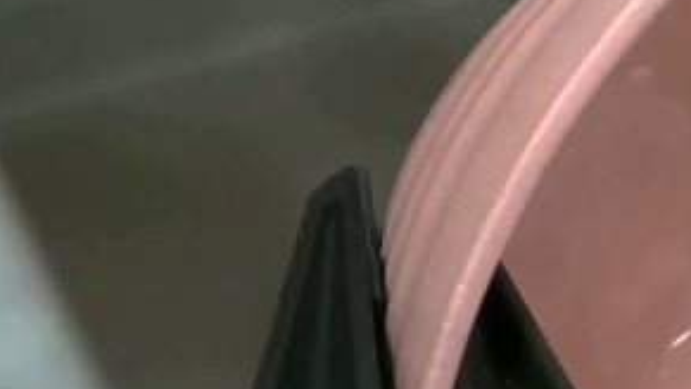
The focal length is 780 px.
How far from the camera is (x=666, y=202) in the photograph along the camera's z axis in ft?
0.517

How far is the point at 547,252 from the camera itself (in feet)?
0.486

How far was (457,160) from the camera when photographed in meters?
0.095

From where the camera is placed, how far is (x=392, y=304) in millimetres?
95

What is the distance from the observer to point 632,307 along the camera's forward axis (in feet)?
0.530

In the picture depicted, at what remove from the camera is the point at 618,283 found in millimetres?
158

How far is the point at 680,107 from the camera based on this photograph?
15.0 cm

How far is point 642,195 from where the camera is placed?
0.155m

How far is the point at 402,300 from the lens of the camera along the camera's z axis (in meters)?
0.093
